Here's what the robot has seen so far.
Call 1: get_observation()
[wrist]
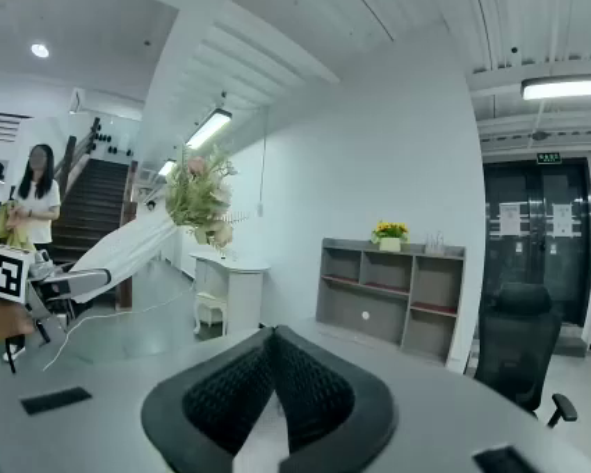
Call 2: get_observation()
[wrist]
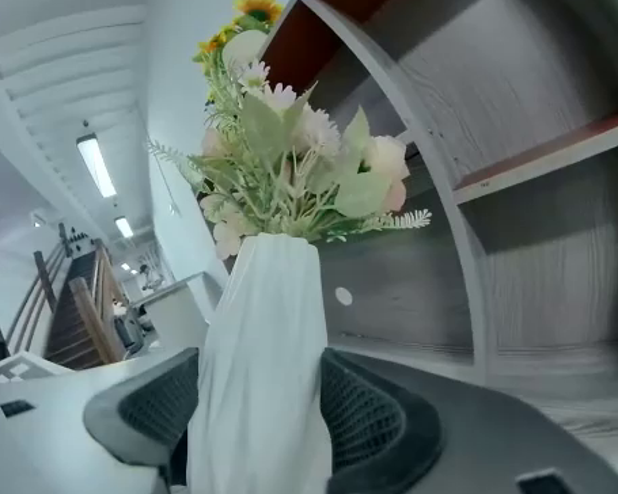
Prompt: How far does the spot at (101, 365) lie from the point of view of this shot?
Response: Estimated at 1.20 m.

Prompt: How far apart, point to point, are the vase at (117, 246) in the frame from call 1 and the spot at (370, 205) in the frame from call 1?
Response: Close to 1.32 m.

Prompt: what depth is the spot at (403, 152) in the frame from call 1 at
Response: I'd say 1.17 m.

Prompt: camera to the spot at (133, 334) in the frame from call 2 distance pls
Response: Roughly 2.37 m from the viewpoint.

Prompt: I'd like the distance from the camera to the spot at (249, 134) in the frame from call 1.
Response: Its depth is about 2.41 m.

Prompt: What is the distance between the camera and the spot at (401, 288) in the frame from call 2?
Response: It's about 0.37 m away.

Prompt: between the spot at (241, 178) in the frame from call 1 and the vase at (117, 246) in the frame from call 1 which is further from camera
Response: The spot at (241, 178) in the frame from call 1.

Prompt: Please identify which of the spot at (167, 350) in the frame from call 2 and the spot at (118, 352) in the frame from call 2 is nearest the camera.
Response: The spot at (167, 350) in the frame from call 2.

